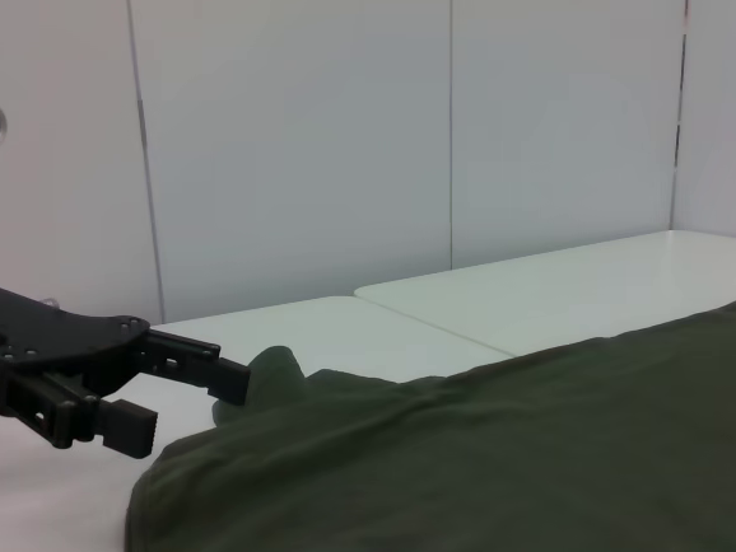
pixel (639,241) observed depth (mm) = 1149
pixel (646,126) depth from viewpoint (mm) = 1155
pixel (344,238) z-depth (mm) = 956
